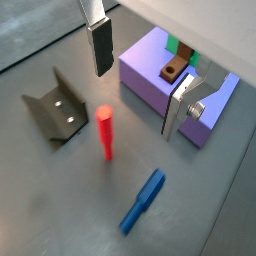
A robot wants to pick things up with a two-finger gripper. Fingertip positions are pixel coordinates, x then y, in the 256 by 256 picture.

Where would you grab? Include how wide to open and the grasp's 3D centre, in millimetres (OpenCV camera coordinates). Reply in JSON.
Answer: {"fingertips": [[132, 189], [153, 214]], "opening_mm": 45, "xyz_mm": [30, 94, 263]}

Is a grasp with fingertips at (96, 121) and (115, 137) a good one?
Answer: Yes

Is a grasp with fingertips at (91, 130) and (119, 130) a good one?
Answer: Yes

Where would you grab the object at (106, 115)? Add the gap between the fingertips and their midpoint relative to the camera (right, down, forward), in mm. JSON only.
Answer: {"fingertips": [[92, 131], [118, 126]], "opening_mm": 42, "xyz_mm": [-31, 2, 251]}

